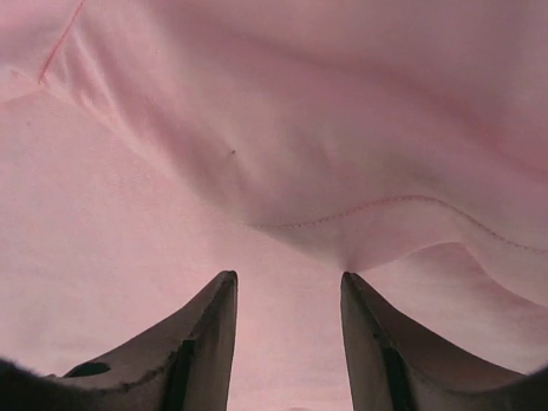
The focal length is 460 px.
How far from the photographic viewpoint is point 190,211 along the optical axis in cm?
17.3

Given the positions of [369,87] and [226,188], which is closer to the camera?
[369,87]

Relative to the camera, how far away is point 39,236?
0.197m

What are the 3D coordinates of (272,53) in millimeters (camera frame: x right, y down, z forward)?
(0, -42, 131)

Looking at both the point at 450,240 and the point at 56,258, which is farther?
the point at 56,258

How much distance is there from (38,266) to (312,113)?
14.6 centimetres

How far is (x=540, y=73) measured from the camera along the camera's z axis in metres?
0.123

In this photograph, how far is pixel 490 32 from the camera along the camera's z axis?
12.1 centimetres

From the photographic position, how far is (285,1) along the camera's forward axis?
126 mm

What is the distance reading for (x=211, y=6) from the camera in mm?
129

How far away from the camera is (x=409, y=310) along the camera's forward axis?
173 millimetres

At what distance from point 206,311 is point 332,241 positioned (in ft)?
0.199

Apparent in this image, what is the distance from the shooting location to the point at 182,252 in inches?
7.25

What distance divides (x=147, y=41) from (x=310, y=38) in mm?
48

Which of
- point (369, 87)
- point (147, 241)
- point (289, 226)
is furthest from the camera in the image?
point (147, 241)

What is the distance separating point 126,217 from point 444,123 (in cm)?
12.1

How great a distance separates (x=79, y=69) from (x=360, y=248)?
0.355ft

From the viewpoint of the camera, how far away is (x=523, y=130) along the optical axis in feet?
0.422

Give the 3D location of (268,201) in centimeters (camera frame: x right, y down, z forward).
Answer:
(-0.2, -0.1, 15.3)

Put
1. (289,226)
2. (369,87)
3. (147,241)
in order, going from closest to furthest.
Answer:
(369,87) < (289,226) < (147,241)

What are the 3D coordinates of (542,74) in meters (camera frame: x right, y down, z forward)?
(0.073, -0.035, 0.123)
